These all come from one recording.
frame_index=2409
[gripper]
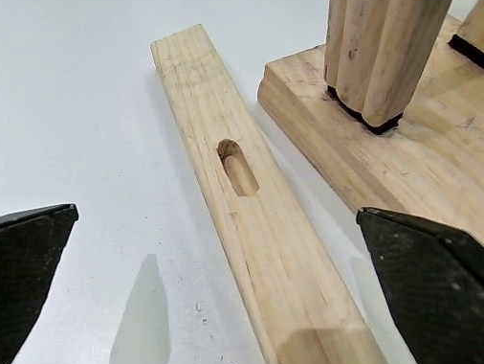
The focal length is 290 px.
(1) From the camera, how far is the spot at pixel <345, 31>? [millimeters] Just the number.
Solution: 112
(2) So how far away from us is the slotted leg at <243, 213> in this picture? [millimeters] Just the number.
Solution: 117
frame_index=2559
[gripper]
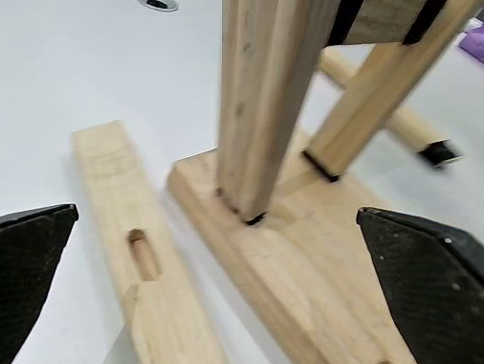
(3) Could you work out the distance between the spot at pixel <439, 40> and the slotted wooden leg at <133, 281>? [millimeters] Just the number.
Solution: 210
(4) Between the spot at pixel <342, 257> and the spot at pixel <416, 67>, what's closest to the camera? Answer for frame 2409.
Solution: spot at pixel <416, 67>
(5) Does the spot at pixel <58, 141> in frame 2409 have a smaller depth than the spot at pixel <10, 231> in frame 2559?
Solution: no
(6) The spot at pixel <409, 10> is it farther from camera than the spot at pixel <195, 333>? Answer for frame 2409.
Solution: no
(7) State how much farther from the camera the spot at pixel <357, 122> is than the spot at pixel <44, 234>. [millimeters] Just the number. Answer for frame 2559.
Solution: 130
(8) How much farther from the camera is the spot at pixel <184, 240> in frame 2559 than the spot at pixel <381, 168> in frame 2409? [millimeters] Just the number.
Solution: 60
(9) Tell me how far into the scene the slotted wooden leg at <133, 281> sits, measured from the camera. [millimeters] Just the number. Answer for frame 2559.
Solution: 139
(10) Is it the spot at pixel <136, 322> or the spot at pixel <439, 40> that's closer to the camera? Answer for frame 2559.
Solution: spot at pixel <136, 322>
